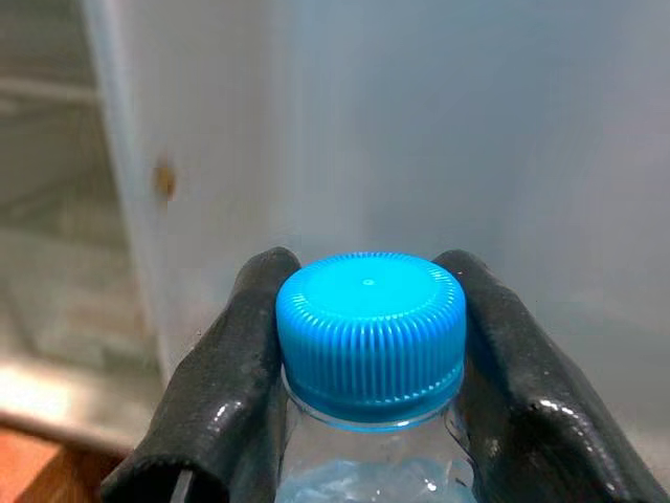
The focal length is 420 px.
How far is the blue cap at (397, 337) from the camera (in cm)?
6.6
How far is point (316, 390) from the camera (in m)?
0.064
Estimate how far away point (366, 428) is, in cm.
6.4
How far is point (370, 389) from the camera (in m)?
0.061
